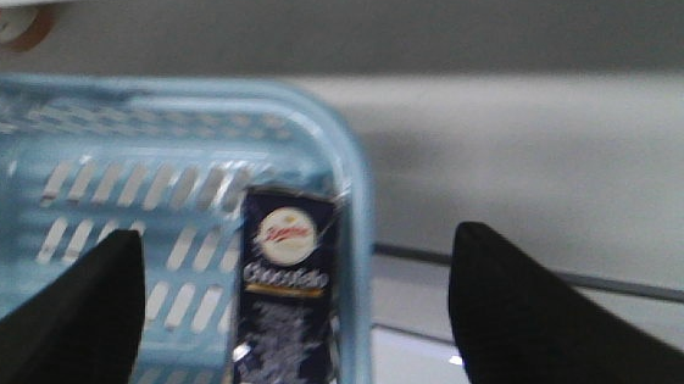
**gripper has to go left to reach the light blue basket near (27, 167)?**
Yes.

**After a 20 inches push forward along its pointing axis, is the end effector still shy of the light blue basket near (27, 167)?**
No.

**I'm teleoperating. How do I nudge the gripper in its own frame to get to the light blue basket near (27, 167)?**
6.9 inches left, 4.1 inches down and 10.5 inches forward.

